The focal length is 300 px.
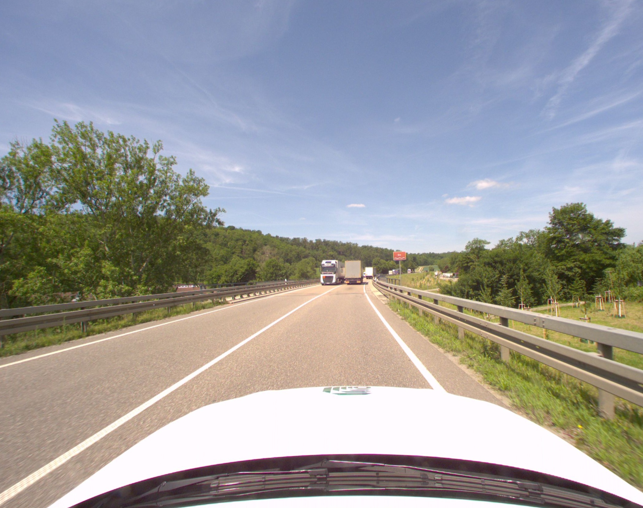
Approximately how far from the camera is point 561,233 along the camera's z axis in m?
48.9

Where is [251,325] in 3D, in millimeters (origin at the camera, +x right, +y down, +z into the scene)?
(-2142, 2204, 9223)

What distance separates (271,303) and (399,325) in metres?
9.52

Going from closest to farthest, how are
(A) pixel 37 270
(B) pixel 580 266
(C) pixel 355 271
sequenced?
(A) pixel 37 270
(C) pixel 355 271
(B) pixel 580 266

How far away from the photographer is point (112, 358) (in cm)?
581

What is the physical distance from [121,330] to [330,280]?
38.5 m

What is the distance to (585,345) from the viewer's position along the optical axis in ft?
64.2

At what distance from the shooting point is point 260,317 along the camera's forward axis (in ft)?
36.1

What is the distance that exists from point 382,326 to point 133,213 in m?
33.8

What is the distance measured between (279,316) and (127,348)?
16.8ft

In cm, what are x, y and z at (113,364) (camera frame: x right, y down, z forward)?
(-367, 196, 545)

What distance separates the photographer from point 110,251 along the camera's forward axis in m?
28.7

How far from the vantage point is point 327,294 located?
24026mm

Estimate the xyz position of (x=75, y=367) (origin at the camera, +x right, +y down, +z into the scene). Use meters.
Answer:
(-4.12, 1.90, 5.20)

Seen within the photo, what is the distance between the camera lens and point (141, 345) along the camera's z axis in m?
6.84

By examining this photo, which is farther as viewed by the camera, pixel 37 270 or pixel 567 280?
pixel 567 280

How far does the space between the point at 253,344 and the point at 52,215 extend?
33046 millimetres

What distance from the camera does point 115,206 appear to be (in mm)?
28743

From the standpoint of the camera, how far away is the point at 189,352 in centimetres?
612

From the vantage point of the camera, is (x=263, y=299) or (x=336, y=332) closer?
(x=336, y=332)

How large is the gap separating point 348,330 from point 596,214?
63167 millimetres

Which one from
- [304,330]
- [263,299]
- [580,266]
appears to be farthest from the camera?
[580,266]

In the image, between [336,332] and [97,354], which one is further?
[336,332]
